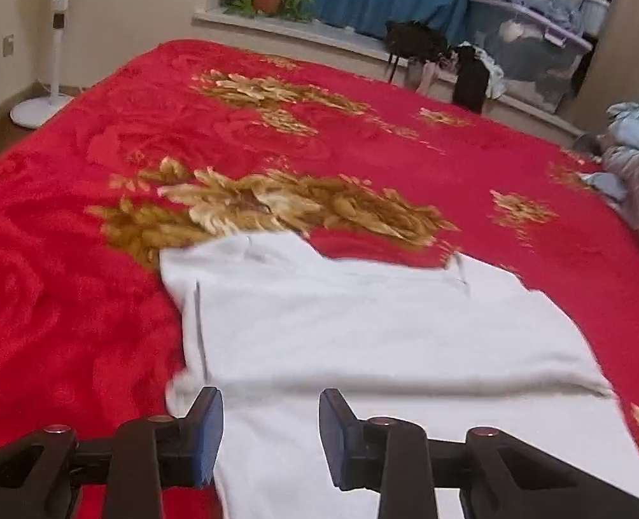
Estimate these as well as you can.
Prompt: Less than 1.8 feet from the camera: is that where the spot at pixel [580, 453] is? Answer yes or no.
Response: yes

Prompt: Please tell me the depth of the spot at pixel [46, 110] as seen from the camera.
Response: 5.6 feet

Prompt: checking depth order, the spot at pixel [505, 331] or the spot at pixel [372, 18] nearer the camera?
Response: the spot at pixel [505, 331]

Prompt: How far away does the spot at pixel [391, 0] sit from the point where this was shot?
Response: 7.6 feet

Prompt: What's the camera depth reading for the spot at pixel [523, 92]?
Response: 6.9 feet

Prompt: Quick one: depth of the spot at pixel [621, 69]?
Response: 6.1 feet

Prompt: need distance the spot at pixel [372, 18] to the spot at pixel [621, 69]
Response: 4.5 feet

